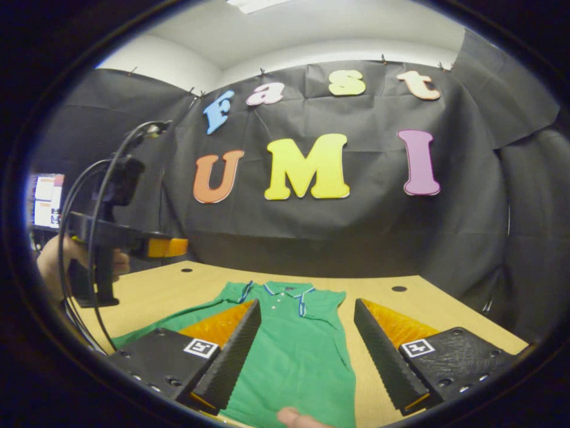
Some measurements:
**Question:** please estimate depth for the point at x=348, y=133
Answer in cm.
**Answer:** Somewhere near 70.7 cm.

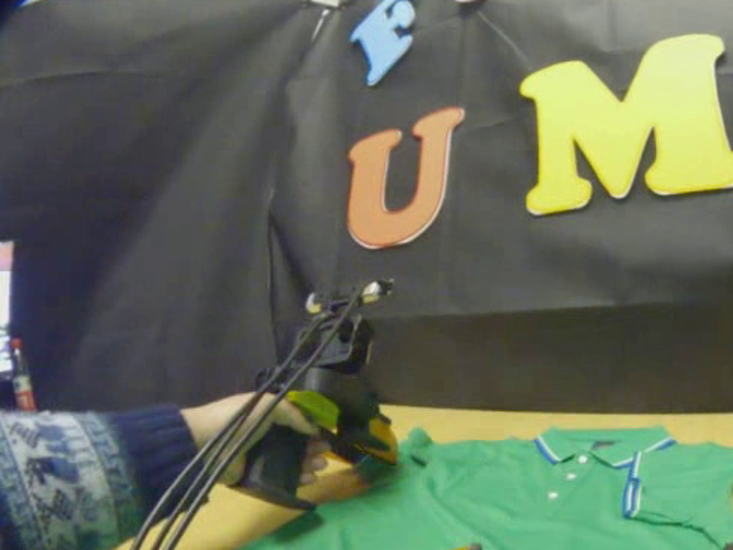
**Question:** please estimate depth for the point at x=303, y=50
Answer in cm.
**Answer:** Somewhere near 132.9 cm.

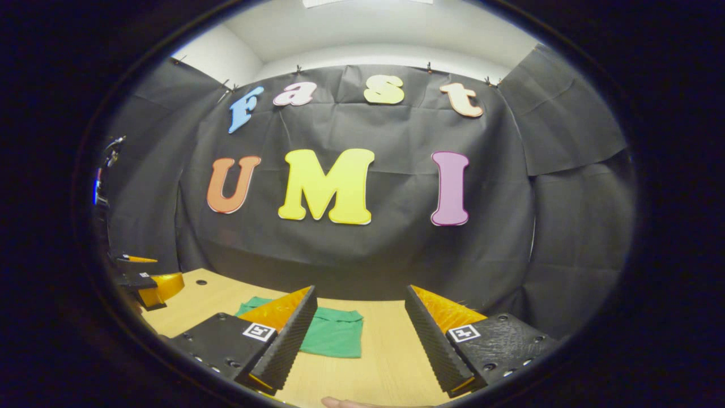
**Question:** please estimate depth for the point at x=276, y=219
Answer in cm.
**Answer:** Somewhere near 62.7 cm.

